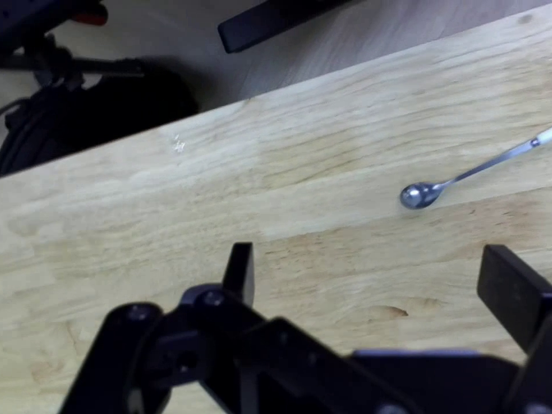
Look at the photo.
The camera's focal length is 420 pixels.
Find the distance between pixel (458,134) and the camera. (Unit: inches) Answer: 14
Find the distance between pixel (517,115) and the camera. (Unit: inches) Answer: 13
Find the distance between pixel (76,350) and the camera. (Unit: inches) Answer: 22
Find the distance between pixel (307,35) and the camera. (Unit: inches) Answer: 41
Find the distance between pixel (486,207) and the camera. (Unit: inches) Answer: 14
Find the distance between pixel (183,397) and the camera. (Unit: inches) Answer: 21
